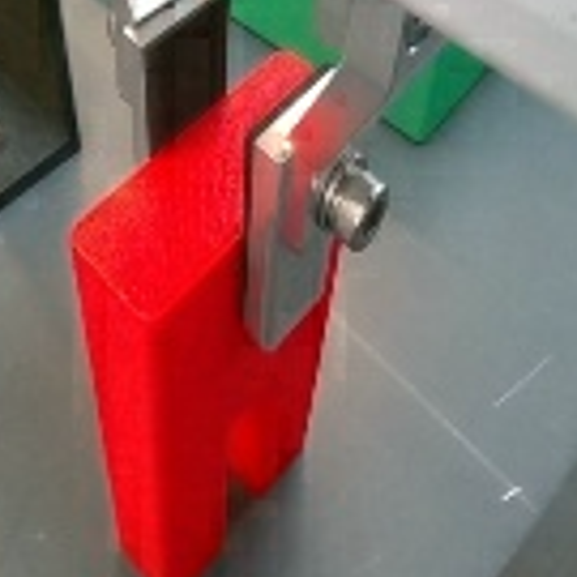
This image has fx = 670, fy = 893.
Q: In this image, is the spot at column 395, row 403 over 0.14 m away from the camera?
A: yes
Q: The spot at column 177, row 566 vs the spot at column 502, row 459: is the first one nearer the camera?
A: yes
Q: How much farther off is the spot at column 523, row 143 than the spot at column 245, row 442? (in metres) Number only.
A: 0.104
Q: dist the spot at column 523, row 143 to the spot at column 177, row 566? (in metres) Number only.
A: 0.211
